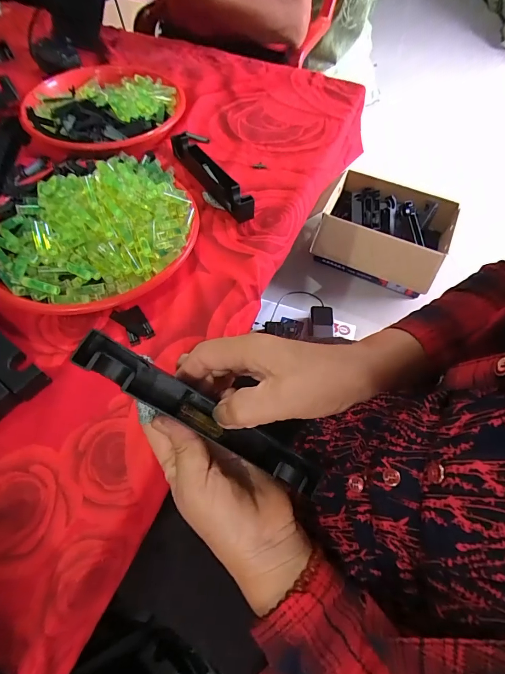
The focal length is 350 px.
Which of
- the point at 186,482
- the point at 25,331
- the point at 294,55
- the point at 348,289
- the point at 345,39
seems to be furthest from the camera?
the point at 345,39

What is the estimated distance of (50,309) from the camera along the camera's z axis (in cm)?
36.1

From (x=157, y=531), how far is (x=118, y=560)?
0.054 metres

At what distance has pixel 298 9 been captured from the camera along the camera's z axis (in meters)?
0.736

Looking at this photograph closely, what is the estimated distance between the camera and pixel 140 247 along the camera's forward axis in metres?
0.389

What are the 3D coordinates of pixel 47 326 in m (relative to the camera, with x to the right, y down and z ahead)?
(-0.225, -0.011, 0.385)

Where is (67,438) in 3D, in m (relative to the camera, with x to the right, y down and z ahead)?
(-0.171, 0.093, 0.324)

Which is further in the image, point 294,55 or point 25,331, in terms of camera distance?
point 294,55

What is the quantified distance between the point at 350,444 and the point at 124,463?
199 millimetres

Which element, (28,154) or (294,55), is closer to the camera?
(28,154)

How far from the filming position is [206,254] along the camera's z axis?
1.446 ft

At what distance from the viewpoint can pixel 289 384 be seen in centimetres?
21.6

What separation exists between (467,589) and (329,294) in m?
0.967

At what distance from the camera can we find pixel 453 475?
20.5 centimetres

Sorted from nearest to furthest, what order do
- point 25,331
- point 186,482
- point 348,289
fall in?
point 186,482
point 25,331
point 348,289

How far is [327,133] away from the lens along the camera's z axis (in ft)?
1.967

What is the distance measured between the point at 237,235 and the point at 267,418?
0.308 metres

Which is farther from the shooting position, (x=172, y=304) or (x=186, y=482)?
(x=172, y=304)

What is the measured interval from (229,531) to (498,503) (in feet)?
0.516

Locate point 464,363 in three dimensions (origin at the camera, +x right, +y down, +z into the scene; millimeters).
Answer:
(152, 19, 252)

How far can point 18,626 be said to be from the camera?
25.8 cm

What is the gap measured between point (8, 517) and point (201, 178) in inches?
17.20

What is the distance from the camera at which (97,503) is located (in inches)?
11.70
